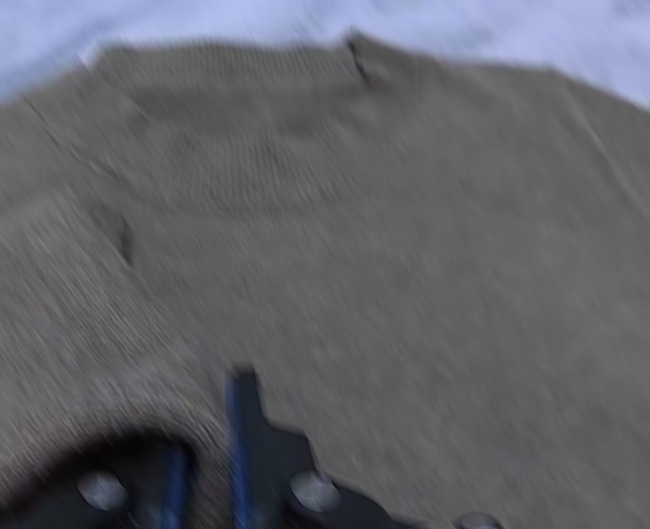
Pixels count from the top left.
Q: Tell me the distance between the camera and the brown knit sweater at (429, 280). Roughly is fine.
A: ~18 centimeters
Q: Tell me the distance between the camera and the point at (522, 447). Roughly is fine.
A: ~15 centimeters
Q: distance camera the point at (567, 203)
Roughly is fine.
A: ~21 centimeters
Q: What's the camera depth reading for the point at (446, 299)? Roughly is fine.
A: ~18 centimeters
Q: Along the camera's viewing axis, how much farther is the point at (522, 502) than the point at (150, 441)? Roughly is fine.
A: ~5 centimeters
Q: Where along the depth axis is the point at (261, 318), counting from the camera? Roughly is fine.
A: ~16 centimeters
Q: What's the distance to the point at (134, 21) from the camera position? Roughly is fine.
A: ~24 centimeters
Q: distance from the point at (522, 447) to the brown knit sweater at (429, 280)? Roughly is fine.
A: ~6 centimeters
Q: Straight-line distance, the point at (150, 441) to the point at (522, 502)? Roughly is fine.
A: ~11 centimeters
